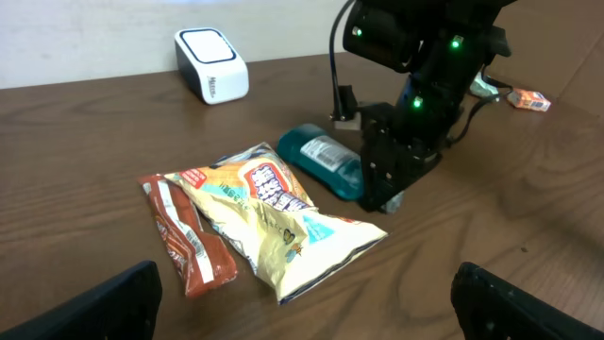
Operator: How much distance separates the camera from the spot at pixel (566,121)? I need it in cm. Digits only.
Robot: 69
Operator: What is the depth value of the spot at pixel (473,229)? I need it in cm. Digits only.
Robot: 38
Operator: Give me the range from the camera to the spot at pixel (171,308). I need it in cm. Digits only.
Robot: 25
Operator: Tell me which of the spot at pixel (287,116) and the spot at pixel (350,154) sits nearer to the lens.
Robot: spot at pixel (350,154)
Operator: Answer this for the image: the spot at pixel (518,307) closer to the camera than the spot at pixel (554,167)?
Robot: Yes.
